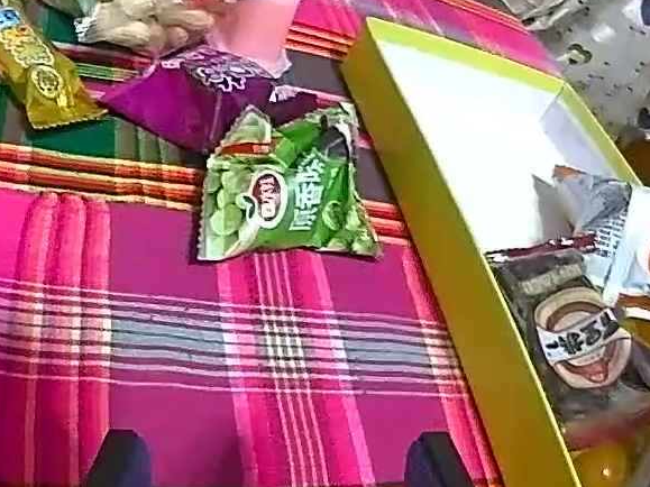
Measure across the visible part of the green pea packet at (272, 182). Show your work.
True size ~ 5.3 cm
Endpoints: (205, 184), (354, 180)
Size in the image = sqrt((354 - 205)**2 + (184 - 180)**2) = 149 px
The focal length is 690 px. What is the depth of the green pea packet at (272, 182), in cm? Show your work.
Depth = focal length * true size / size in the image = 690 * 5.3 / 149 = 24.5 cm
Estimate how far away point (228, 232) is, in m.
0.228
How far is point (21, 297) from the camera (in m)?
0.200
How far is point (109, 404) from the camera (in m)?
0.189
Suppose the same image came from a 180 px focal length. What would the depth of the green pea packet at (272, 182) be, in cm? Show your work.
Depth = focal length * true size / size in the image = 180 * 5.3 / 149 = 6.4 cm
